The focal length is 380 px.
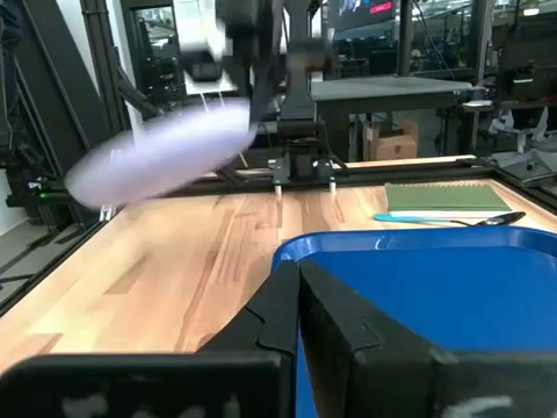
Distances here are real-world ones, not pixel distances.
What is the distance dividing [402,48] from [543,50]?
3.571ft

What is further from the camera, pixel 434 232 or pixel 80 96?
pixel 80 96

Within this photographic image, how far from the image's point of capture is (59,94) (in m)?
2.51

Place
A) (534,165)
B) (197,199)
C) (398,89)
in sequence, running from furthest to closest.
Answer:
(534,165), (398,89), (197,199)

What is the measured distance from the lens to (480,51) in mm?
3317

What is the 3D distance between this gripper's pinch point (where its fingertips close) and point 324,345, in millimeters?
35

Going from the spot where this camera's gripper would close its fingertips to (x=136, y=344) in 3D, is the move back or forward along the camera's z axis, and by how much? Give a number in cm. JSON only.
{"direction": "forward", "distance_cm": 25.2}

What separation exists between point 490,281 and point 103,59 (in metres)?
0.69

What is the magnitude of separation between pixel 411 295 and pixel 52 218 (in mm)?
2937

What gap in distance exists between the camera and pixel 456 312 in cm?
37.5

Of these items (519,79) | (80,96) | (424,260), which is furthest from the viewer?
(80,96)

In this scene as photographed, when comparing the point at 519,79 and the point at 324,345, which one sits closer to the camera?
the point at 324,345

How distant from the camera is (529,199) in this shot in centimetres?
62.9

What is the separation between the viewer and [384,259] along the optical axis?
47.6 cm

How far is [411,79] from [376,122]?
2.16m

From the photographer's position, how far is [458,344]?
1.097ft

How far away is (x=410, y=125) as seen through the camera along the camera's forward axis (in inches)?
133.00

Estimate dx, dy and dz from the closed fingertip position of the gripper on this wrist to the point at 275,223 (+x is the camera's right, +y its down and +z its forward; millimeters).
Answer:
(-12, 4, 501)

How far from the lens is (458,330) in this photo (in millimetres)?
352

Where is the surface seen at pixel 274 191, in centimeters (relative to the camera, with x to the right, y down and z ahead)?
(-0.9, -3.6, 75.3)

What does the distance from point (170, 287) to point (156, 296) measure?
0.02 m

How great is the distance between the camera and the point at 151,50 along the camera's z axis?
344.6 cm

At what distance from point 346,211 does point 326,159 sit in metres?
0.20

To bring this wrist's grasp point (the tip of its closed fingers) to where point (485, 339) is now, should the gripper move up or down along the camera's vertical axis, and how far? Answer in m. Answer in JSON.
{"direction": "down", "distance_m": 0.097}

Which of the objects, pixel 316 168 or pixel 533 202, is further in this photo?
pixel 316 168

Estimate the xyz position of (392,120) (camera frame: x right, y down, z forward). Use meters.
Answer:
(1.030, -0.804, 3.464)

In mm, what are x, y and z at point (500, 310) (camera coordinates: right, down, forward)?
(216, 99, 373)
